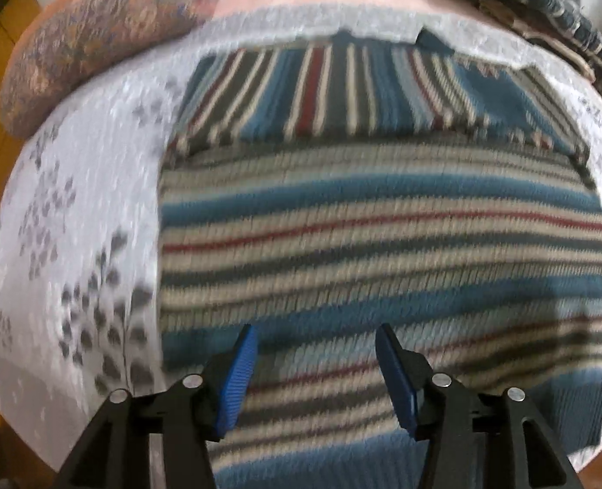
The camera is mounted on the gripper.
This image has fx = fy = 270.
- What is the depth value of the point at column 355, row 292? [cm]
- Maybe 18.0 cm.
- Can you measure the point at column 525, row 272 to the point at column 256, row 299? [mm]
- About 227 mm, straight-line.
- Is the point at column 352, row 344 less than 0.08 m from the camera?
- No.
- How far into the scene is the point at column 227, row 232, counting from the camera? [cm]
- It's roughly 20.0 cm from the lens.
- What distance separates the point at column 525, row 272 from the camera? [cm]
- It's about 16.9 cm away.
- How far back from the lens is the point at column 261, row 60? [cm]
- Depth: 25.8 cm.
